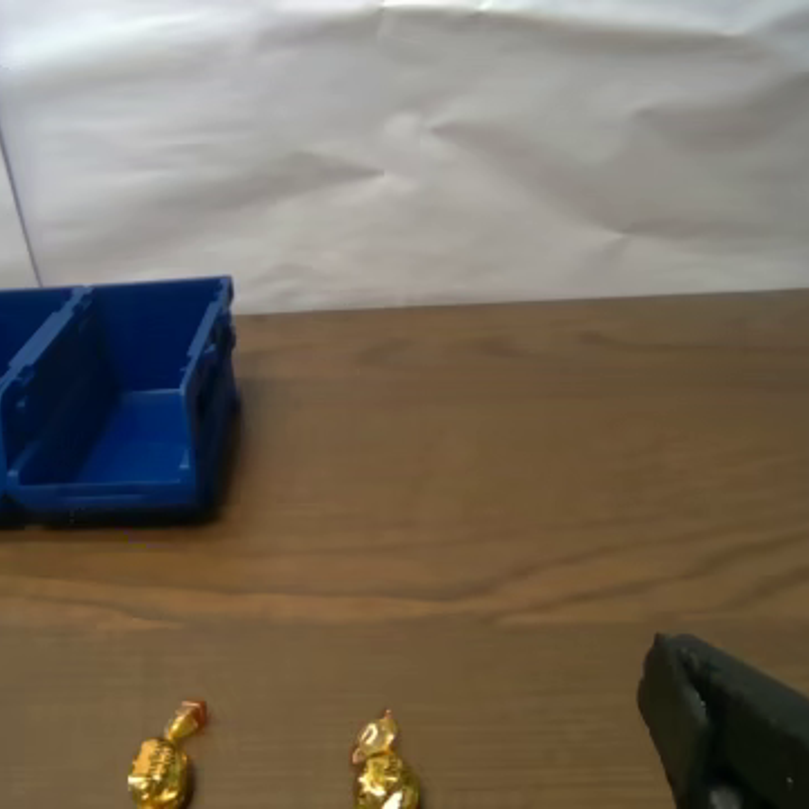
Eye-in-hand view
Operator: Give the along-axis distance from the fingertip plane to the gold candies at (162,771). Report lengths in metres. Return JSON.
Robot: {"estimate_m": 0.092}
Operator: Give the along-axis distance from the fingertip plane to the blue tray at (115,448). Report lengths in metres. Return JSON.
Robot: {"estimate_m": 0.310}
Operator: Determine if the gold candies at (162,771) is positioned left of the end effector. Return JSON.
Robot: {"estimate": true}
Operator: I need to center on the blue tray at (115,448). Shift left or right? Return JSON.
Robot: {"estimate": "left"}
